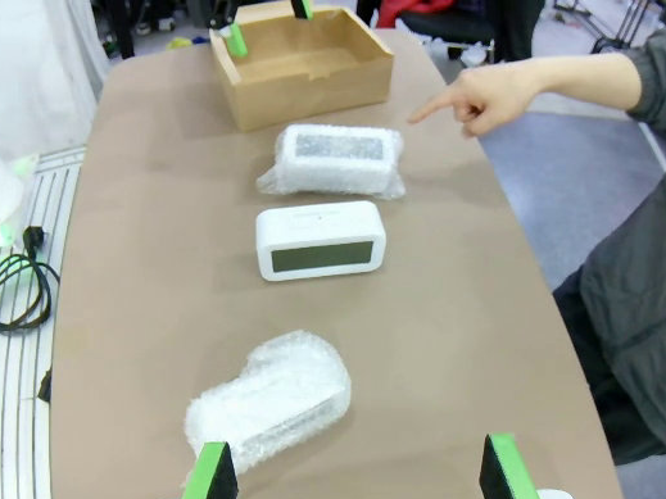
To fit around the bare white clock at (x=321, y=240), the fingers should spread 8.0 centimetres.
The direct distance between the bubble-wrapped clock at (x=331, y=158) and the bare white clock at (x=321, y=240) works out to 13.6 centimetres.
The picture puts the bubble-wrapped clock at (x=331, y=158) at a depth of 54.3 centimetres.
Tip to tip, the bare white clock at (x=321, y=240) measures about 13.5 centimetres.
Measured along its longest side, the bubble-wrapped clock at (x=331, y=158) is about 15.2 centimetres.
